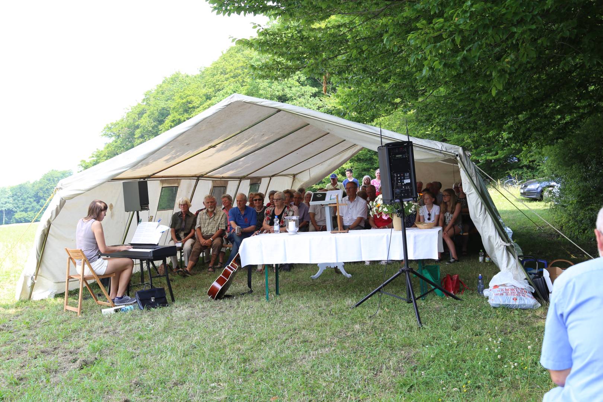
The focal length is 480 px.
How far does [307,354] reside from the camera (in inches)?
158

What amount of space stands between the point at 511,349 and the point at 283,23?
21.5ft

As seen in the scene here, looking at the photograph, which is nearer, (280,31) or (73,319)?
(73,319)

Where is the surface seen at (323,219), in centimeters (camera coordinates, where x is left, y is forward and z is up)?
(-44, 945, -36)

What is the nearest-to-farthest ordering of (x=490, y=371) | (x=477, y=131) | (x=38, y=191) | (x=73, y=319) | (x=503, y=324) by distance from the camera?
(x=490, y=371) → (x=503, y=324) → (x=73, y=319) → (x=477, y=131) → (x=38, y=191)

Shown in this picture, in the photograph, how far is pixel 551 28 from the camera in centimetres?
580

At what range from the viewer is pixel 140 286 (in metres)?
7.47

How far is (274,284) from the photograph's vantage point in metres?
7.05

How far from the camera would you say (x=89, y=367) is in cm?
406

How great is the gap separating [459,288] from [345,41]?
4.29 metres

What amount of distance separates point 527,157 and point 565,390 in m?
14.1

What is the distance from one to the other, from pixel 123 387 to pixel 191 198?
672 cm

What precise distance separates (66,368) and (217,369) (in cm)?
135

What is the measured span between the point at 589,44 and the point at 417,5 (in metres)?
2.00

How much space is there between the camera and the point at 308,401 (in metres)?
3.21

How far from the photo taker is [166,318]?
5.39m

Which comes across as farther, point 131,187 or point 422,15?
point 131,187

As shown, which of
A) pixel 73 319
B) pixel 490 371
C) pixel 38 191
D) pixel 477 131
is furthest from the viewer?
pixel 38 191

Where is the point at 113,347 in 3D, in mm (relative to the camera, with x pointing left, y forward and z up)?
(1794, 4551, -1393)

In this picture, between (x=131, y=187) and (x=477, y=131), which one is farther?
(x=477, y=131)

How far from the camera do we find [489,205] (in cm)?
600

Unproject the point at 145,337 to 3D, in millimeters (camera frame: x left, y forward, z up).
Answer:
(1557, 4762, -1364)

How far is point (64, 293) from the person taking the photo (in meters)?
6.98
